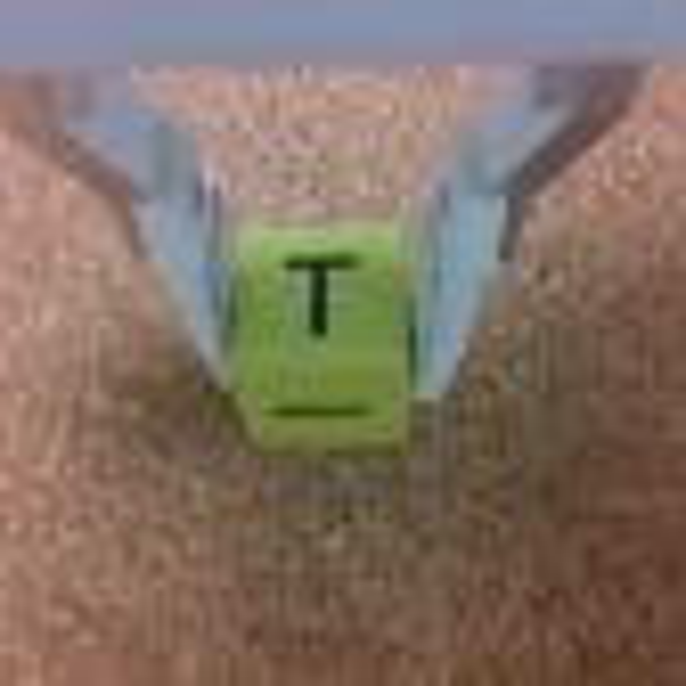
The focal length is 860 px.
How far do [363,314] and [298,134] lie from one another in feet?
0.308

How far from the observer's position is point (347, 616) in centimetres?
16.7

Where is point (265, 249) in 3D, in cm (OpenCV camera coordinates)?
(-1.7, -1.9, 17.4)

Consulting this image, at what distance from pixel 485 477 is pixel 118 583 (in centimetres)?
7.8

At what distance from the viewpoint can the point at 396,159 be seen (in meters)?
0.234

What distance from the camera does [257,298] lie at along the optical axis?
16.8cm

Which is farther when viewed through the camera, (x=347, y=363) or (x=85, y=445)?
(x=85, y=445)

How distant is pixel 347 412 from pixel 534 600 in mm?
52

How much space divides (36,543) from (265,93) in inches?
5.55

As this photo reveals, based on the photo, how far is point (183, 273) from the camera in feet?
0.509

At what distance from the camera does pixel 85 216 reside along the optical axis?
0.743 ft

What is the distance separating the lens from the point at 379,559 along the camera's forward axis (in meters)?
0.173

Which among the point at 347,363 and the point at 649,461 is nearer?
the point at 347,363

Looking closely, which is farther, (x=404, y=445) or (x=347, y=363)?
(x=404, y=445)

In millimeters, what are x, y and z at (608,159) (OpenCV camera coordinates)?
(69, -50, 231)

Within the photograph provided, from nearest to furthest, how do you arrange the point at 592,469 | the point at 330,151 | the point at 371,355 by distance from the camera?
the point at 371,355 < the point at 592,469 < the point at 330,151

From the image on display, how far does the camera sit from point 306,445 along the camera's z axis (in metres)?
0.187

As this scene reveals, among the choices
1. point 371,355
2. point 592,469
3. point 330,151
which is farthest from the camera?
point 330,151

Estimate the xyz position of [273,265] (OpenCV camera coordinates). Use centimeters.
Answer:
(-1.6, -1.6, 17.2)

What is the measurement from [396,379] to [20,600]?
0.282 feet

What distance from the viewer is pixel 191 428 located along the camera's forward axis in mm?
191

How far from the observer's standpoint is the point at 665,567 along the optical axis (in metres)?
0.170

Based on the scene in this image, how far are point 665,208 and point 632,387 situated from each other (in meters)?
0.056
